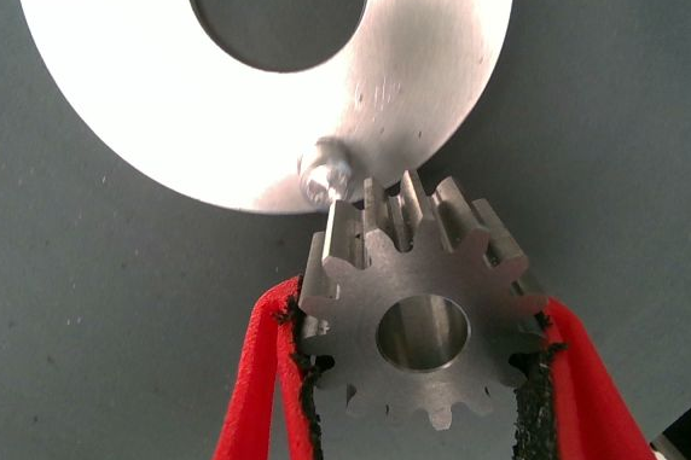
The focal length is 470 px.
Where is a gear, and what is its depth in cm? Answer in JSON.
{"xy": [453, 293], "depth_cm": 7.5}
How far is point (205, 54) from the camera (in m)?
0.132
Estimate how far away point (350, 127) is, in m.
0.145
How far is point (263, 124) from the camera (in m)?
0.140
